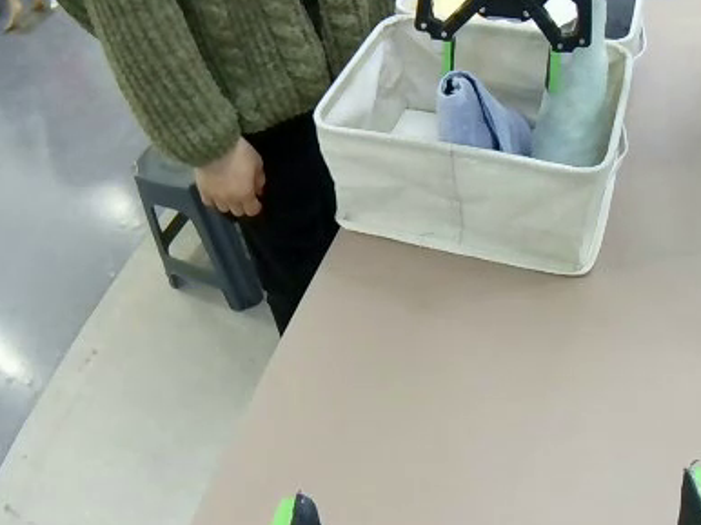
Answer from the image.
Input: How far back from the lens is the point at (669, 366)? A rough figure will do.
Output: About 545 millimeters.
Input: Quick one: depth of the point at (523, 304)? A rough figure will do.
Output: About 612 millimeters.
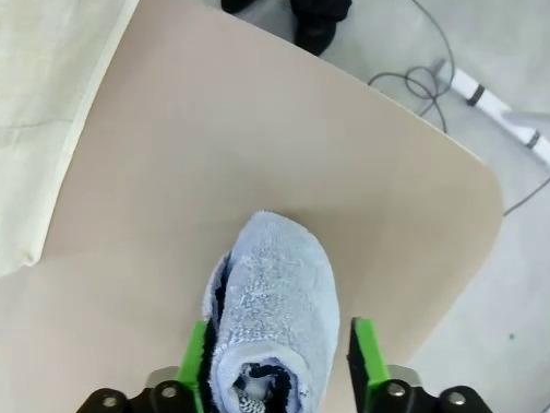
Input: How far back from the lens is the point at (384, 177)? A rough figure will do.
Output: About 259 millimeters.
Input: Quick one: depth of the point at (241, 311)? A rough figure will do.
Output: About 124 millimeters.
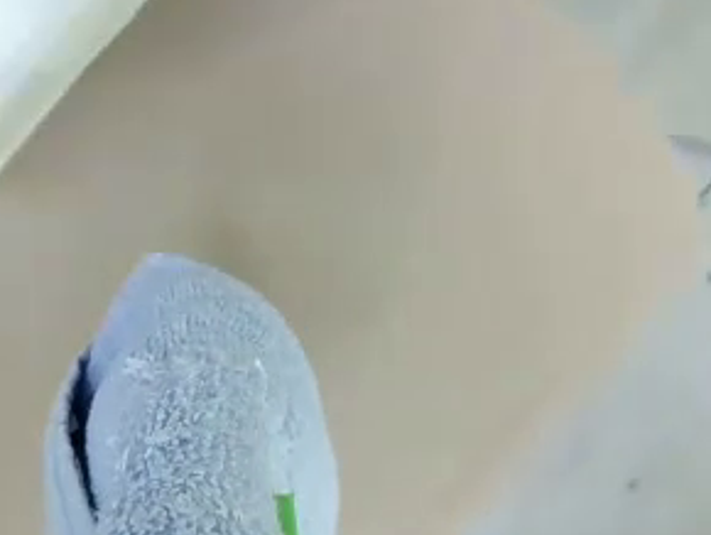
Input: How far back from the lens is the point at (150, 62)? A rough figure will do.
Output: About 396 millimeters.
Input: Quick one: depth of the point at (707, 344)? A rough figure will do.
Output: About 1622 millimeters.
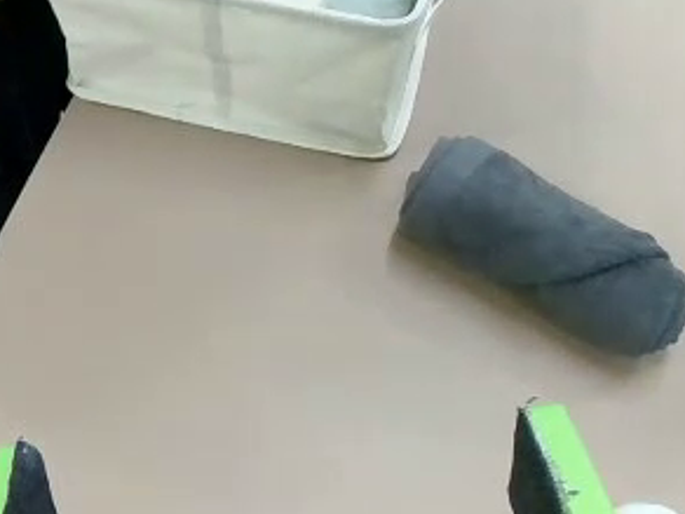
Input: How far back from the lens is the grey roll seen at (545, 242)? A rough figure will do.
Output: About 545 millimeters.
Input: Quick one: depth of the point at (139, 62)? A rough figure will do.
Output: About 613 millimeters.
